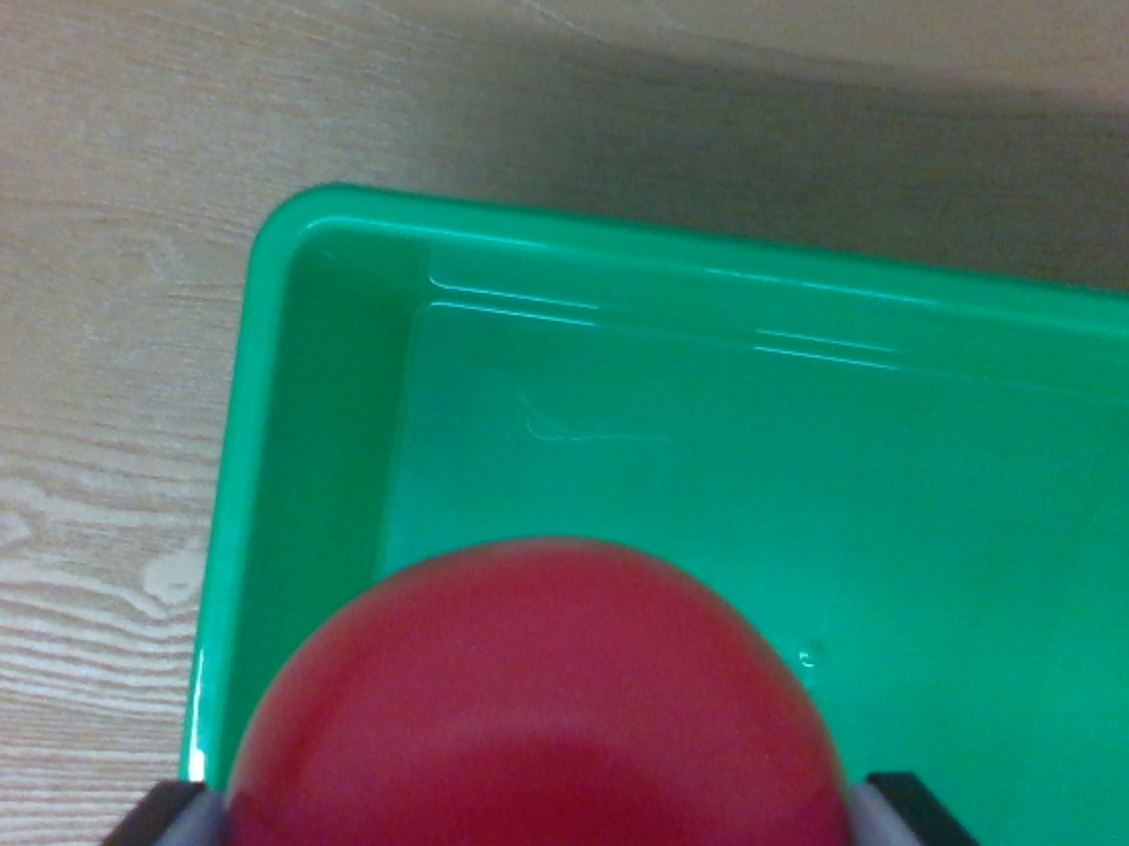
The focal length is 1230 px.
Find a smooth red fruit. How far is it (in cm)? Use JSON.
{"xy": [530, 693], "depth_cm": 12.8}
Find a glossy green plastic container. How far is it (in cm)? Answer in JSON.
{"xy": [921, 467], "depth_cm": 47.0}
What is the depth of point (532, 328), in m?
0.471
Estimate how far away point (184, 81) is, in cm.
47.1
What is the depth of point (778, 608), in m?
0.476
